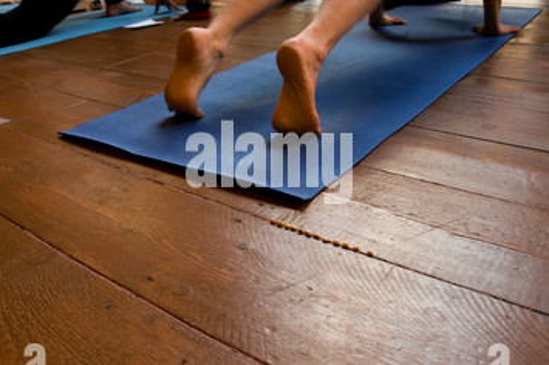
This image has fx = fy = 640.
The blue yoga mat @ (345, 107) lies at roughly 1758 millimeters from the camera.
